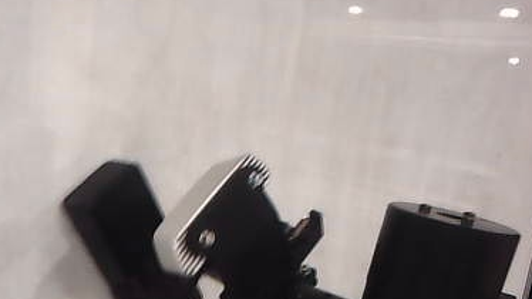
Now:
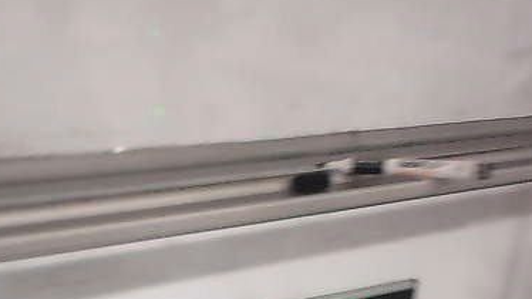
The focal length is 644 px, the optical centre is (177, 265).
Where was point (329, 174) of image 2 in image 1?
out of view
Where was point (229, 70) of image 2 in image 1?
out of view
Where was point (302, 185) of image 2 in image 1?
out of view
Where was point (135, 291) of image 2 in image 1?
out of view
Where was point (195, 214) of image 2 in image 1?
out of view
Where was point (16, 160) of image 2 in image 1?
out of view
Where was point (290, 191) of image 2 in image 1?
out of view
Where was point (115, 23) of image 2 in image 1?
out of view
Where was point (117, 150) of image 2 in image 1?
out of view
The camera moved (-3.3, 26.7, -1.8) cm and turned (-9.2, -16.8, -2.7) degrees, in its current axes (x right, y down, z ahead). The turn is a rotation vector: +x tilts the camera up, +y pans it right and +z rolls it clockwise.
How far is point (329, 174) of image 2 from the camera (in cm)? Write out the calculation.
In image 1: out of view, so can't triangulate
Depth by eye: about 54.7 cm
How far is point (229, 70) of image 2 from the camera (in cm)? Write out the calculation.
In image 1: out of view, so can't triangulate
Depth by eye: about 50.6 cm
